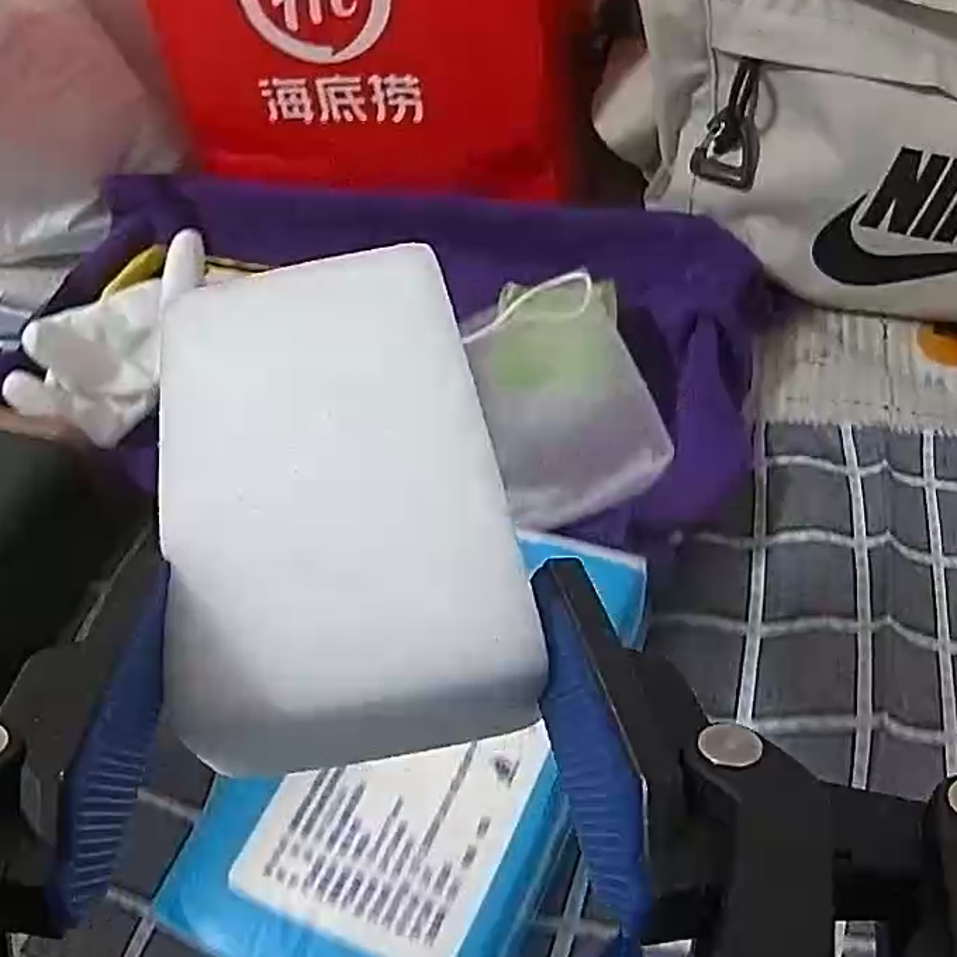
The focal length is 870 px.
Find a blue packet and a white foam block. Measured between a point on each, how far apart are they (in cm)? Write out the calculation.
Blue packet: pixel (379, 894), depth ≈ 18.8 cm
White foam block: pixel (348, 614), depth ≈ 10.4 cm
Gap across the image ≈ 10.3 cm
Depth gap = 18.8 - 10.4 = 8.4 cm
Straight-line distance = sqrt(gap across the image^2 + depth gap^2) = sqrt(10.3^2 + 8.4^2) = 13.3 cm
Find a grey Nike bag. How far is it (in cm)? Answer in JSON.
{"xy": [926, 131], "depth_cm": 31.3}
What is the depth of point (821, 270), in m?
0.371
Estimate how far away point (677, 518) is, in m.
0.271
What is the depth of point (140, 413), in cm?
39.7
